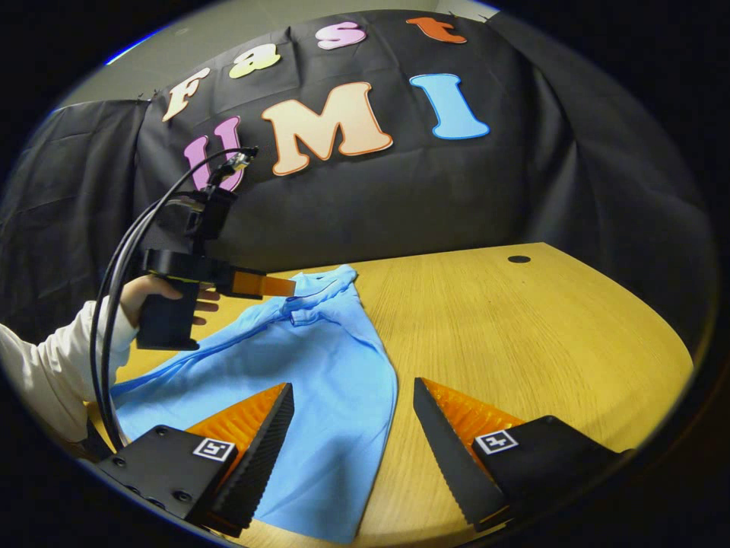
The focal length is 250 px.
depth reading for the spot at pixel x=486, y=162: 54.3 cm.
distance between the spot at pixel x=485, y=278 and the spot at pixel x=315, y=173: 55.0 cm.
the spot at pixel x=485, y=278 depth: 41.8 cm.
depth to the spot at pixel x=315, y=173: 64.5 cm.
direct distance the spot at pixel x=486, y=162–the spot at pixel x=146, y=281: 75.0 cm.
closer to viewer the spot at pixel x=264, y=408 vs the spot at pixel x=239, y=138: The spot at pixel x=264, y=408.
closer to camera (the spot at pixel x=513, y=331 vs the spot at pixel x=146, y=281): The spot at pixel x=146, y=281.
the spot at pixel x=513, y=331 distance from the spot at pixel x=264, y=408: 27.2 cm.
